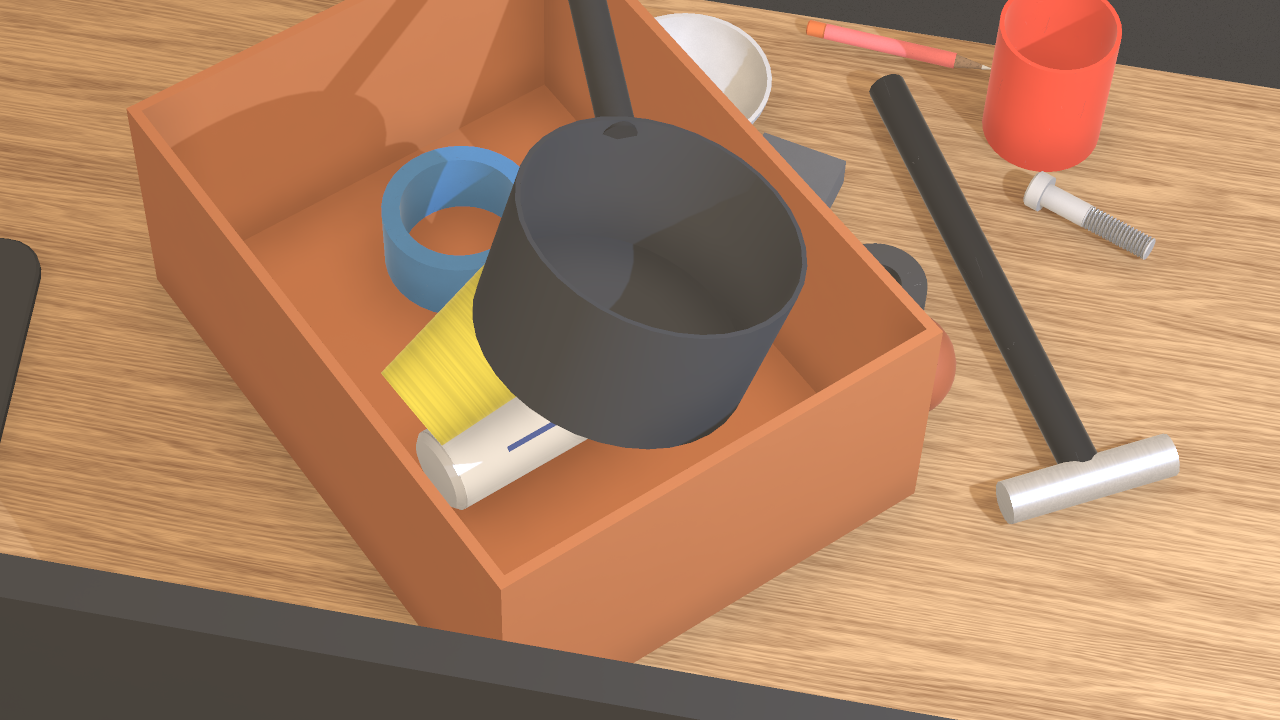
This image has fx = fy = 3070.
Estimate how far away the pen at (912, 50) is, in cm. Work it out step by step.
Actual size ≈ 12.6 cm
Endpoints: (807, 27), (990, 68)
Apparent size = √((990 - 807)² + (68 - 27)²) = 188 px
Depth = focal length × actual size / apparent size = 3070 × 12.6 / 188 = 205.8 cm
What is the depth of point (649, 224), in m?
1.801
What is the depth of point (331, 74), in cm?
190.1
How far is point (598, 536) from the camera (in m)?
1.657
